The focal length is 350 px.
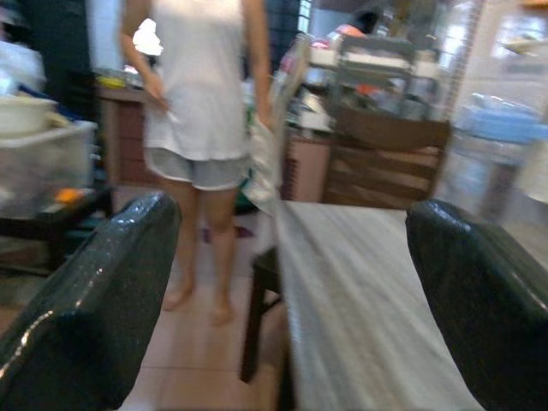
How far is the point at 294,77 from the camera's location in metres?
1.30

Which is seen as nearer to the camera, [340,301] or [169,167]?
[340,301]

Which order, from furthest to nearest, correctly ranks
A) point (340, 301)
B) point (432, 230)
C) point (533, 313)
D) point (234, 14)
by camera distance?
point (234, 14)
point (340, 301)
point (432, 230)
point (533, 313)

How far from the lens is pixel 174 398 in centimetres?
95.5

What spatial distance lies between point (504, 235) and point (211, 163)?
1054 mm

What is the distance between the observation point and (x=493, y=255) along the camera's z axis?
2.66 inches

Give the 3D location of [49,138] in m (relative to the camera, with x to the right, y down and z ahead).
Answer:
(-0.668, -0.184, 1.031)

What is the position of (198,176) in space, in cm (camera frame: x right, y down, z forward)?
(-24.2, -7.5, 112.3)

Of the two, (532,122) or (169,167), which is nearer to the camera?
(532,122)

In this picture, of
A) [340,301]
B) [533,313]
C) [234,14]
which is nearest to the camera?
[533,313]

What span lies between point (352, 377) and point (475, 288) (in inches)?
9.65

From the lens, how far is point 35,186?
3.339 ft

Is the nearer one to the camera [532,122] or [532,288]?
[532,288]

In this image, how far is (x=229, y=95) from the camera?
1042 mm

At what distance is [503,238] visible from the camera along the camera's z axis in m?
0.07

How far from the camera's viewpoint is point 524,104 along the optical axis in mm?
928

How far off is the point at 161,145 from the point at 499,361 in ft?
3.62

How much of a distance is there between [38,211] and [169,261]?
1.17 meters

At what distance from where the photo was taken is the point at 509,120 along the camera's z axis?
86.9cm

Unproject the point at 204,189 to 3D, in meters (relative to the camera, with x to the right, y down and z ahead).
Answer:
(-0.226, -0.034, 1.140)

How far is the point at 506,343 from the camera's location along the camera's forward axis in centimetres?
6.4

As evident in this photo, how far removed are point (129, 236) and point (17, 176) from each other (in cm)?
112.9

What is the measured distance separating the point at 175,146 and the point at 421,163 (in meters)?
0.73
